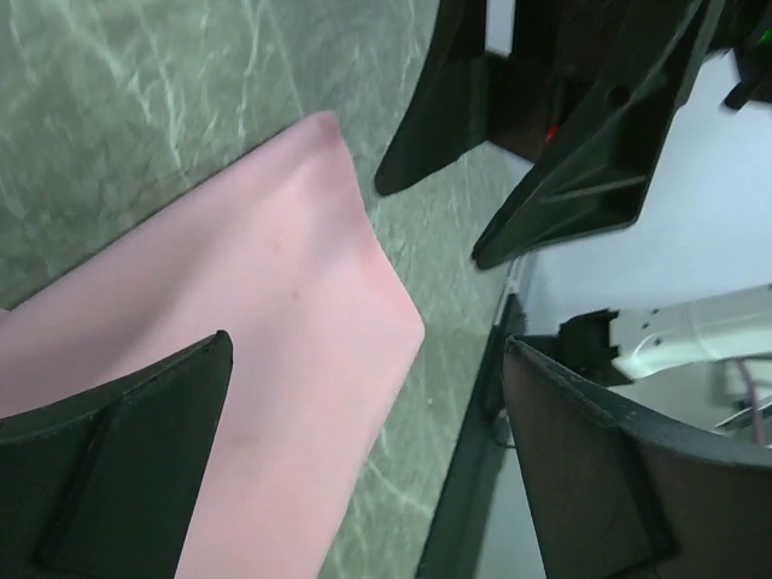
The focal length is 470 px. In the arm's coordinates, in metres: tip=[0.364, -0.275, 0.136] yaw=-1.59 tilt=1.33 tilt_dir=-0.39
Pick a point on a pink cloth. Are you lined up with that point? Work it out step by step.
Pink cloth: pixel (267, 256)
Where the gripper would land if lowered straight down: (160, 364)
Error right in the image ≈ 0.054 m
Error up in the image ≈ 0.066 m
Image right, in the arm's axes = (cos(yaw), sin(yaw)) = (cos(-1.59), sin(-1.59)) = (-0.019, -1.000)
Image up, in the arm's axes = (-sin(yaw), cos(yaw)) = (1.000, -0.019)
Move = error right × image right + error up × image up = 0.054 × (-0.019, -1.000) + 0.066 × (1.000, -0.019) = (0.065, -0.055) m
Goal = tip + move = (0.364, -0.275) + (0.065, -0.055) = (0.429, -0.330) m
Distance to move = √(0.065² + (-0.055)²) = 0.085 m
Lined up (within 0.02 m)? 0.085 ≥ 0.02, so no
